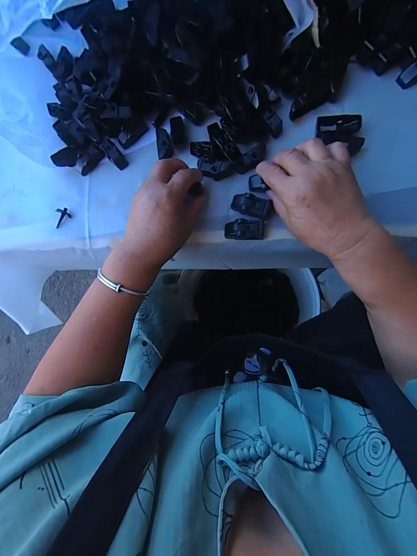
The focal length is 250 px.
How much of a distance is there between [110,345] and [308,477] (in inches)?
8.68

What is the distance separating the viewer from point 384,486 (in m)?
0.18

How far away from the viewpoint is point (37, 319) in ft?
1.67

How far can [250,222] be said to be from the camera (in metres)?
0.31

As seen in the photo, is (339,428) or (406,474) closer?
(406,474)

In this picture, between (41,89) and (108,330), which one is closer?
(108,330)

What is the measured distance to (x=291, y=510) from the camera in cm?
16.4

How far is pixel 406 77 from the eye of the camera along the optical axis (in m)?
0.31

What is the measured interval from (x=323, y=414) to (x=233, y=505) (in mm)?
115

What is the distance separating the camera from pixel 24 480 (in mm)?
186

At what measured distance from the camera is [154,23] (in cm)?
31.8

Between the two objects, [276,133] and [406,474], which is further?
[276,133]

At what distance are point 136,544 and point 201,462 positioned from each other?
6.4cm

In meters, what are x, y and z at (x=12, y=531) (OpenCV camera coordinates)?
(-0.121, 0.156, 0.156)

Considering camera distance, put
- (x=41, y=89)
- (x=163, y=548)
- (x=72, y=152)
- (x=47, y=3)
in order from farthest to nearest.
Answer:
(x=41, y=89)
(x=72, y=152)
(x=47, y=3)
(x=163, y=548)

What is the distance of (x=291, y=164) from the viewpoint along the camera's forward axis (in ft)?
0.89

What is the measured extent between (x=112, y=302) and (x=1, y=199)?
0.28 metres

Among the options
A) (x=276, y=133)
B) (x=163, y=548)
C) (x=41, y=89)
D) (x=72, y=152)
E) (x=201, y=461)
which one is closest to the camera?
(x=163, y=548)

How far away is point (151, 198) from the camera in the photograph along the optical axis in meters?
0.28

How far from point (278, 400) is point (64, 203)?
15.06 inches

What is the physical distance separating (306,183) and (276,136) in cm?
12.2

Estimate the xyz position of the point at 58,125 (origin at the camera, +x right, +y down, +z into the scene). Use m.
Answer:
(-0.223, -0.226, 0.377)

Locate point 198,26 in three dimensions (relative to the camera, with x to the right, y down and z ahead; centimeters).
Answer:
(-1.2, -29.9, 30.1)
